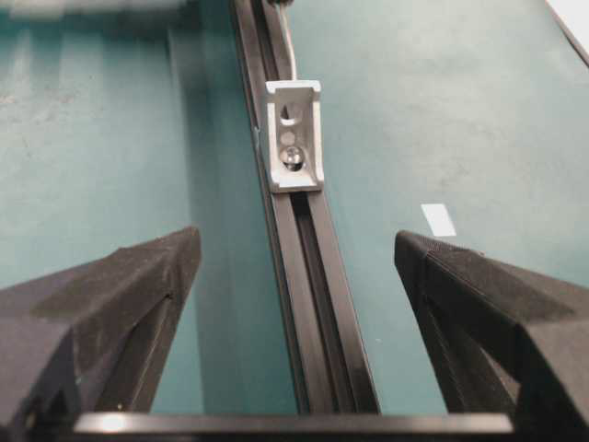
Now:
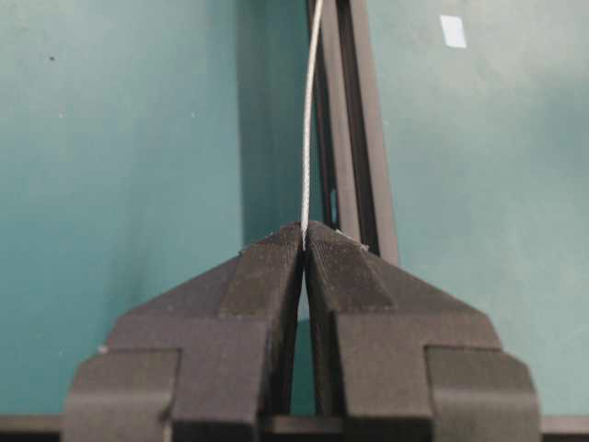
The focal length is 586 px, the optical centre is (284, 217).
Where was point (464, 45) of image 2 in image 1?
[453, 233]
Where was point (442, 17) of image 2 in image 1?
[424, 206]
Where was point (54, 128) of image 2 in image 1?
out of view
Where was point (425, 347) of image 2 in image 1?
on the gripper
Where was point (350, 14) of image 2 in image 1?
[314, 226]
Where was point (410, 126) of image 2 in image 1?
[409, 338]
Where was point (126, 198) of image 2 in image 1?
out of view
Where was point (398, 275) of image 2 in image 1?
on the gripper
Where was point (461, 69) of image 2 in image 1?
hidden
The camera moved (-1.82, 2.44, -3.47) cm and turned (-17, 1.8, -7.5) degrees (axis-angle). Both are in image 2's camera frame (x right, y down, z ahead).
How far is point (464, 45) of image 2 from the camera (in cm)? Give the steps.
In image 1: (453, 233)
Lens distortion: small
Corrected for the turn = (453, 233) rotated by (17, -1.8, 7.5) degrees = (446, 78)
Shift in y = 78 - 45 = 33 px
Pixels from centre = 78 - 217 = -139 px
Depth = (focal length * move down - pixels from centre * move ahead) / shift = (586 * 2.44 - (-139) * (-3.47)) / 33 = (1429.84 - 482.33) / 33 = 947.51 / 33 = 28.7 cm
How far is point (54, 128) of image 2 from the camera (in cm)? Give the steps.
In image 1: out of view, so can't triangulate
Depth by eye ~ 22.1 cm
